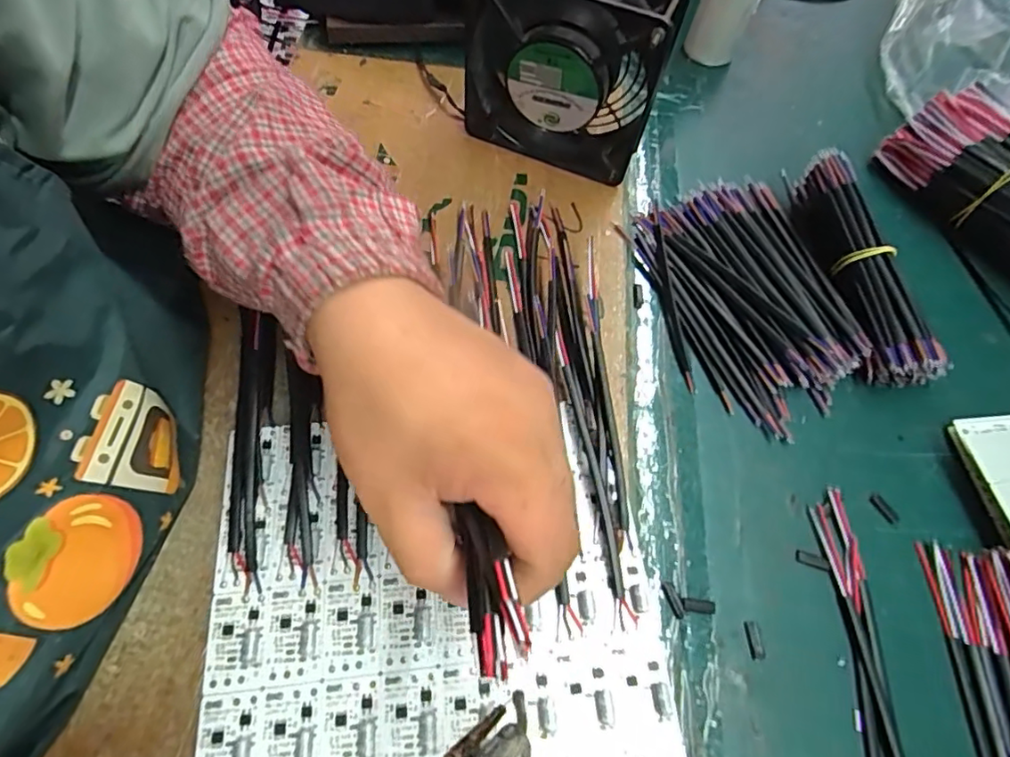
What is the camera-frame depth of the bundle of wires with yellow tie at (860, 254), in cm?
34.5
